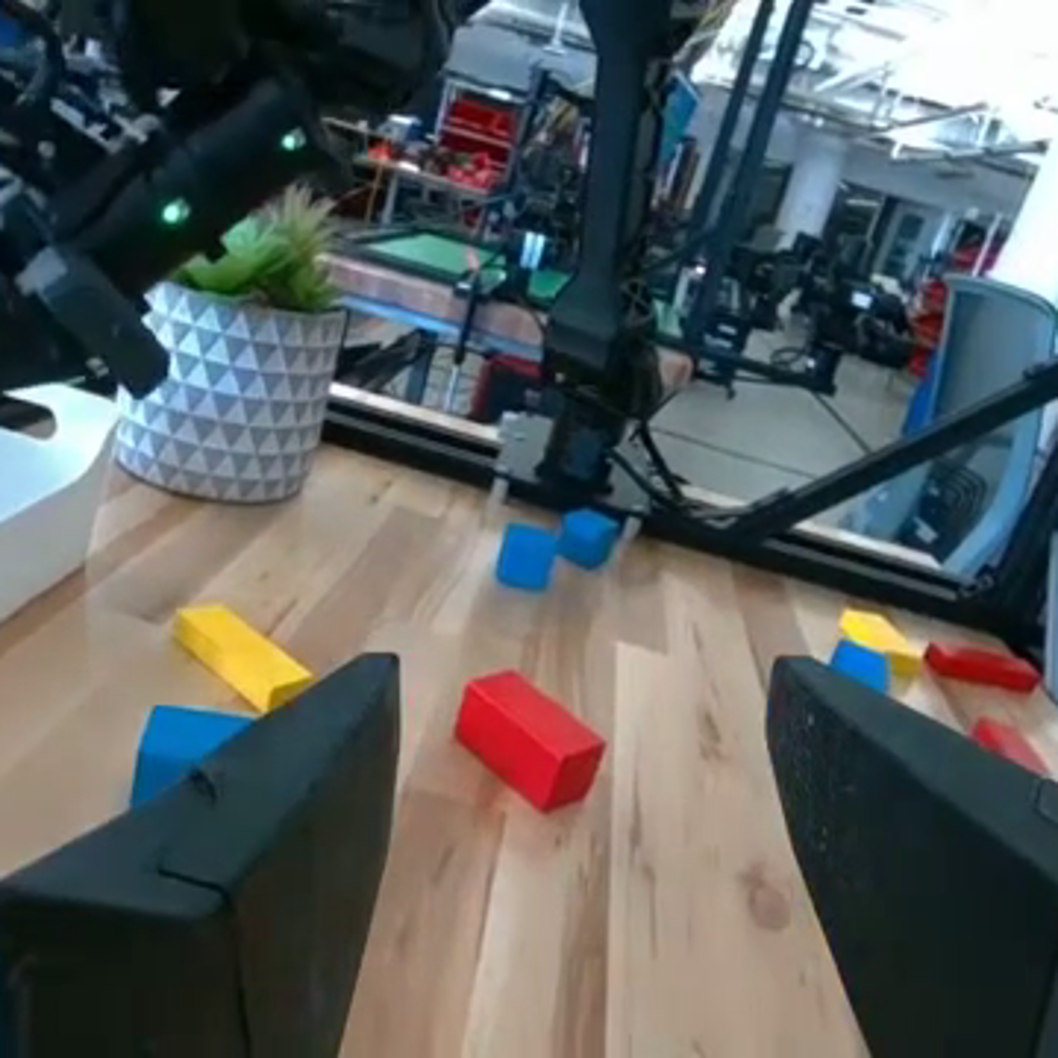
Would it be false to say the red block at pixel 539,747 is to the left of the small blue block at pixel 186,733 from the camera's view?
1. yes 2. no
1.
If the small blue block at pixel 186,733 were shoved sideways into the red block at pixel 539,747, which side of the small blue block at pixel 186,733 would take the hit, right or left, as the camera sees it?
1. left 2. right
2.
